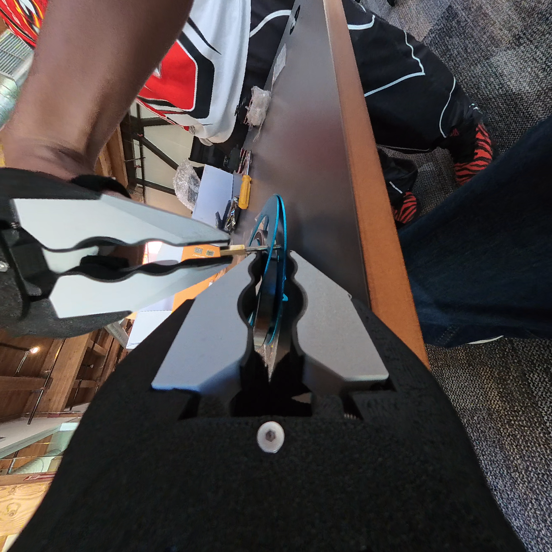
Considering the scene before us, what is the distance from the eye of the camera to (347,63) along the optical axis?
21.9 centimetres

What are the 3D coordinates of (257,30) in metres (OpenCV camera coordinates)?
(-0.037, -0.485, 0.459)

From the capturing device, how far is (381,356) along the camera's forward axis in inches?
2.81

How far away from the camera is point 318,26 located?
25.3cm

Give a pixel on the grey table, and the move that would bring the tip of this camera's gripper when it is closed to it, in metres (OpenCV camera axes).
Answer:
(313,149), offset (0.032, -0.093, 0.044)

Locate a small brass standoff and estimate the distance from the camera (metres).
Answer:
(232,250), 0.139 metres

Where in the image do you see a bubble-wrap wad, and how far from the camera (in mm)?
[258,104], 412 mm

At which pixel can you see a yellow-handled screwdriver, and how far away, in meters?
(245, 191), 0.408 meters

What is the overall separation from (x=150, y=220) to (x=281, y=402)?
5.28 inches

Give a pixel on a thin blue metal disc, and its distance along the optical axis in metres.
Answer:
(279,239), 0.158 metres

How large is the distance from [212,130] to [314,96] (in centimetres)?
38.8

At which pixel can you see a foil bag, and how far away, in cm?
(233, 218), 45.0 cm

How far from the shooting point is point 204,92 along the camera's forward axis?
469 millimetres

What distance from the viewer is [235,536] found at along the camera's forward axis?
0.038 m

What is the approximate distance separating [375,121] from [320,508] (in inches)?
32.31

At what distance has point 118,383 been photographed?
0.064m

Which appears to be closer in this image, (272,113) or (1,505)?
(272,113)

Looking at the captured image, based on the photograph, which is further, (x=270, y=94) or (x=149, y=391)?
(x=270, y=94)

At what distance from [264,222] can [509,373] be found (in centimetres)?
82.7

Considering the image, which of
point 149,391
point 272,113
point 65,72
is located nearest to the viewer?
point 149,391

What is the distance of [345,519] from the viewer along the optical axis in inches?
1.55

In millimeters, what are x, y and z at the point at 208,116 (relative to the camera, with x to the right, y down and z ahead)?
(-145, -346, 500)

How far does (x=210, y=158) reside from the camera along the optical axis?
7.329ft
